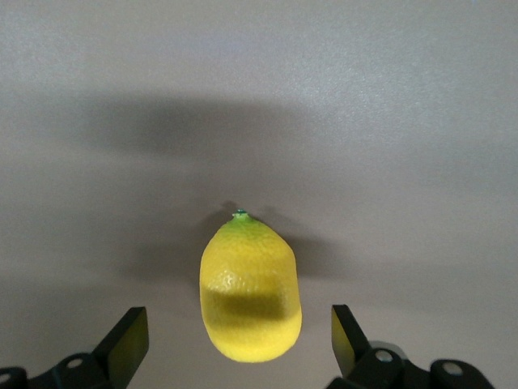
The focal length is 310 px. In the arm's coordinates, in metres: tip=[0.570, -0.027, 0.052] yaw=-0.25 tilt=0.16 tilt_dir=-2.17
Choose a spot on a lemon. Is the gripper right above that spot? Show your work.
Lemon: pixel (250, 296)
Spot straight below the gripper: (240, 309)
Offset right in the picture ≈ 0.006 m
Offset up in the picture ≈ 0.009 m
Picture right, in the arm's axes = (cos(yaw), sin(yaw)) = (cos(-0.25), sin(-0.25)) = (0.969, -0.247)
Picture up, in the arm's axes = (-sin(yaw), cos(yaw)) = (0.247, 0.969)
Move = offset right × picture right + offset up × picture up = 0.006 × (0.969, -0.247) + 0.009 × (0.247, 0.969) = (0.008, 0.007) m
New position = tip + move = (0.570, -0.027) + (0.008, 0.007) = (0.578, -0.020) m
Distance to move = √(0.008² + 0.007²) = 0.011 m
Lined up (within 0.02 m)? 0.011 < 0.02, so yes
